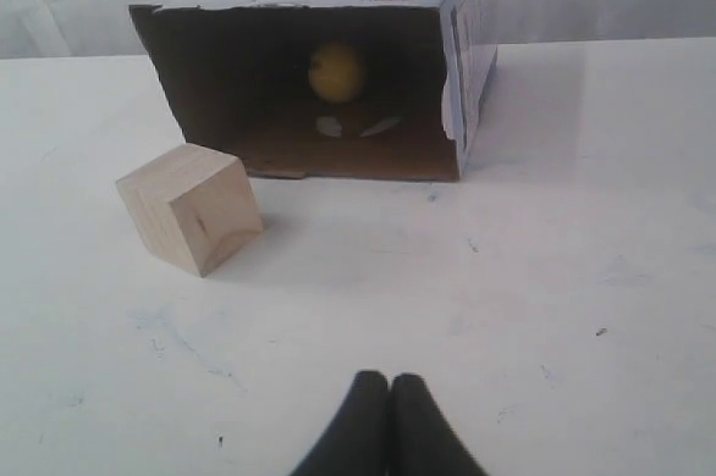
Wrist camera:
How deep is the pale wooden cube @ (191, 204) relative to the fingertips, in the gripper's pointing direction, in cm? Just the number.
27.5
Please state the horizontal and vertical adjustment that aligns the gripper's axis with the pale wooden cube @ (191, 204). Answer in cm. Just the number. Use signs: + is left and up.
(+12.3, -3.1)
